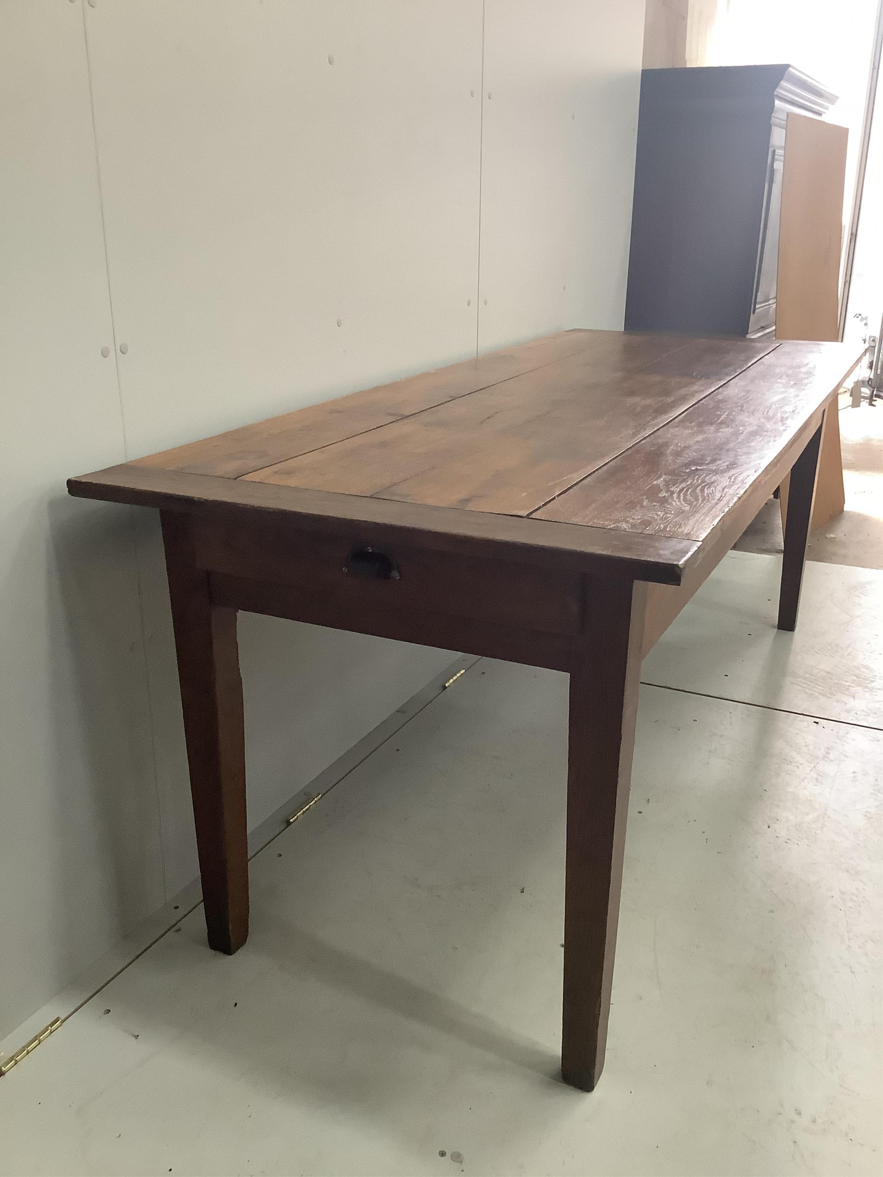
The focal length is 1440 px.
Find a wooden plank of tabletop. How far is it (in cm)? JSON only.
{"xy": [392, 523], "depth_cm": 208.9}
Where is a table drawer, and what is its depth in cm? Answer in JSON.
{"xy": [395, 576], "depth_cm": 218.5}
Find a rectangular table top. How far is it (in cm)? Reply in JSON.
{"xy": [522, 448], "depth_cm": 253.7}
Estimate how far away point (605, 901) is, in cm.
224.9
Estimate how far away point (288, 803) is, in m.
3.12
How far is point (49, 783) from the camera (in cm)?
242.3
